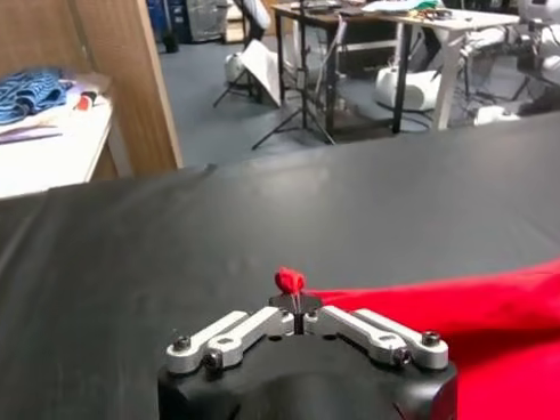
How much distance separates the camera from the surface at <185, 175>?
54.5 cm
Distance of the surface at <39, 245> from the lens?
42.6 cm
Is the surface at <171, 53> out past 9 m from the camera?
No
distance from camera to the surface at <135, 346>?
30.8 cm
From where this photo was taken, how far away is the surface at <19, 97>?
71.5 cm
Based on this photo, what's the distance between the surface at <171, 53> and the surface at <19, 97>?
491.7 cm
